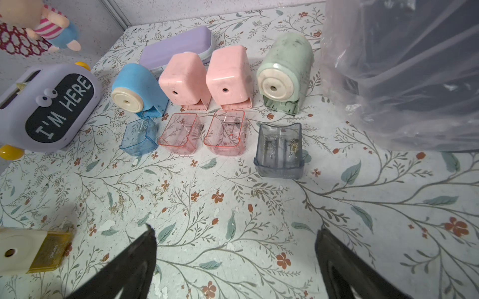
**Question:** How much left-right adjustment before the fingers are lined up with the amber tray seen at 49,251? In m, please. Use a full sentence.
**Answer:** To line the gripper up with the amber tray seen at 49,251, it needs to move 0.272 m to the left.

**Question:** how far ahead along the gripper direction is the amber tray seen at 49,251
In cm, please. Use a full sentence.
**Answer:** Projected onto the approach axis, the distance from the fingertips to the amber tray seen at 49,251 comes to 8.7 cm.

